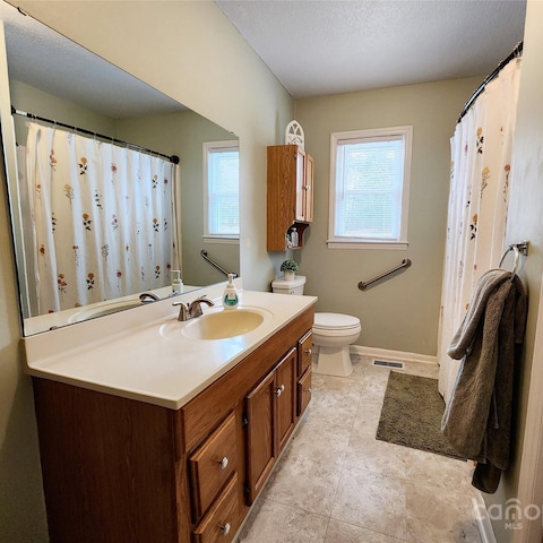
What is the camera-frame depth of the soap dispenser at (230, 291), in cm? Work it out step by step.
Edges: (231, 273), (230, 308)
Real size across the line of sight ~ 19.1 cm
Apparent size = sqrt((231 - 230)**2 + (308 - 273)**2) = 35 px
Focal length ~ 290 px
Distance = focal length * real size / apparent size = 290 * 19.1 / 35 = 158.3 cm
